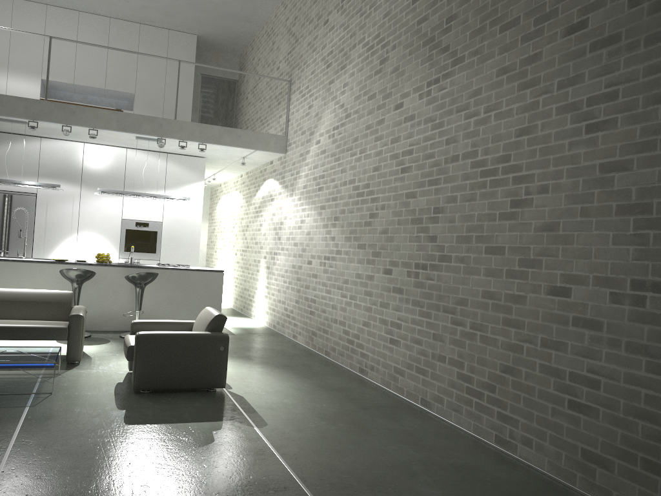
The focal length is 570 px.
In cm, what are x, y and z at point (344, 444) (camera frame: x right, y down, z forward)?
(10, 140, 408)

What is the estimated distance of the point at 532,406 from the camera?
12.9ft

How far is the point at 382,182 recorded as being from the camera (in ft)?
20.6

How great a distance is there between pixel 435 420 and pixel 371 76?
398cm

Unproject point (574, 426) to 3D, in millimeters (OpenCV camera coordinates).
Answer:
(1527, 1116, 3578)

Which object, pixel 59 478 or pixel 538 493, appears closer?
pixel 59 478

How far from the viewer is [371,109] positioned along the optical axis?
6678 millimetres

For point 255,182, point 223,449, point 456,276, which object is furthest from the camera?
point 255,182

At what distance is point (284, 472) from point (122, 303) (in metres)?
5.67

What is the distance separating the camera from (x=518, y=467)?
152 inches

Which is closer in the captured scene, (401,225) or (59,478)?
(59,478)

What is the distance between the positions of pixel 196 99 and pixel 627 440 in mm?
12243

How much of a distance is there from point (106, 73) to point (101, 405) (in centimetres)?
945

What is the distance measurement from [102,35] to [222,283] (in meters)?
6.59

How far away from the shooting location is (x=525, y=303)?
13.3 ft

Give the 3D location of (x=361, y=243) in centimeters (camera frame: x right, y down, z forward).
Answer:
(36, -6, 670)

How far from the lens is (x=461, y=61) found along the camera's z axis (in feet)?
16.5

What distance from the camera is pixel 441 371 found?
4.99 meters

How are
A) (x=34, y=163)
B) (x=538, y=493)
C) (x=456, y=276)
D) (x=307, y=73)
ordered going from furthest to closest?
(x=34, y=163), (x=307, y=73), (x=456, y=276), (x=538, y=493)

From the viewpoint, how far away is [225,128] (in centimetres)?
933

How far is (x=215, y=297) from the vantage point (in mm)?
8924

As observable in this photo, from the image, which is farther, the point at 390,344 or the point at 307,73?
the point at 307,73

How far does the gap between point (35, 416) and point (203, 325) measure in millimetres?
1686
